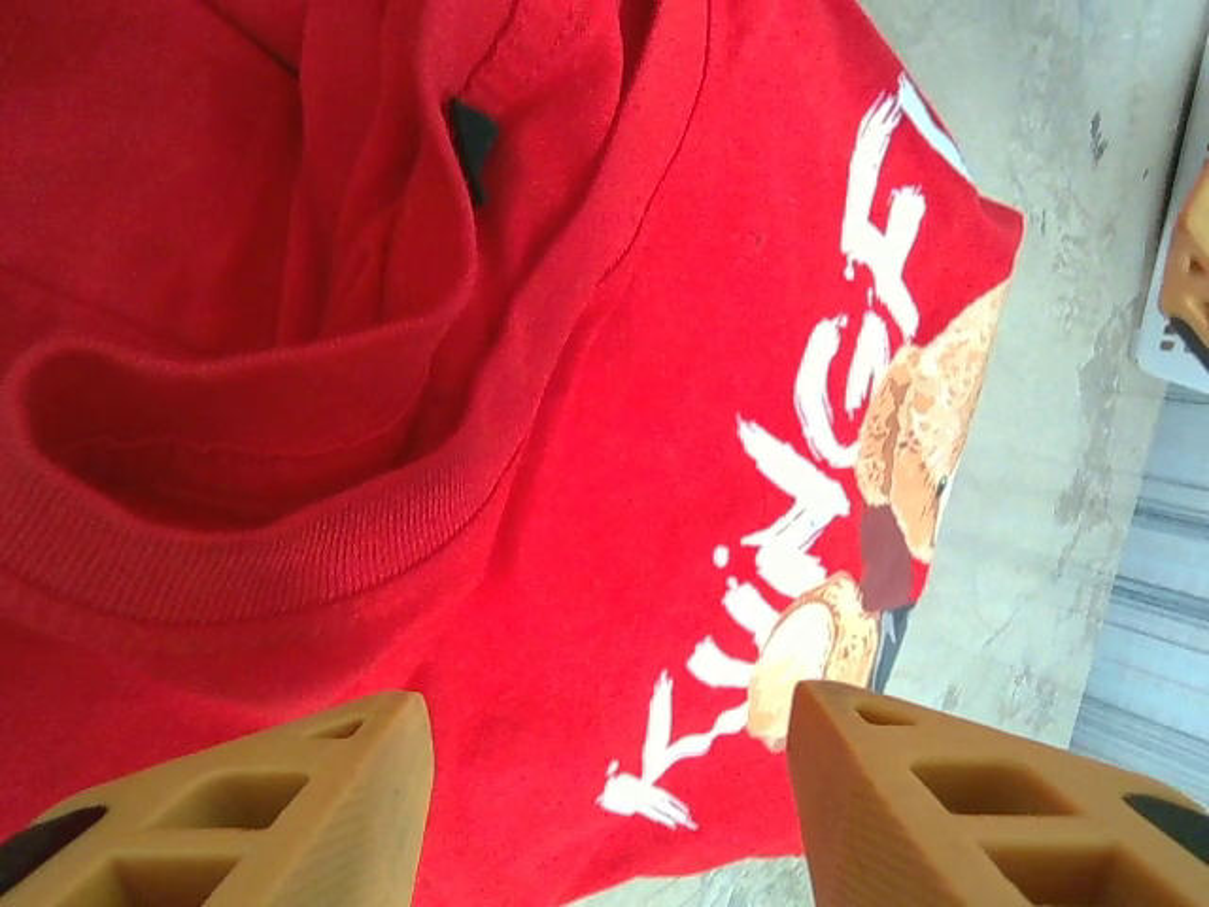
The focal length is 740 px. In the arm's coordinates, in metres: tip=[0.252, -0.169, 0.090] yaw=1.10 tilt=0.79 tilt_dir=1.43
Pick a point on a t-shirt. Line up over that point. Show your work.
T-shirt: pixel (624, 378)
Going straight down, the gripper lands at: (387, 584)
Gap right in the image: about 0.056 m
Gap up in the image: about 0.033 m
Image right, in the arm's axes = (cos(yaw), sin(yaw)) = (cos(1.10), sin(1.10)) = (0.454, 0.891)
Image up, in the arm's axes = (-sin(yaw), cos(yaw)) = (-0.891, 0.454)
Move = gap right * image right + gap up * image up = 0.056 * (0.454, 0.891) + 0.033 * (-0.891, 0.454) = (-0.004, 0.065) m
New position = tip + move = (0.252, -0.169) + (-0.004, 0.065) = (0.248, -0.104) m
Distance to move = sqrt((-0.004)^2 + 0.065^2) = 0.065 m
Lined up before the move (within 0.02 m)? 0.065 >= 0.02, so no
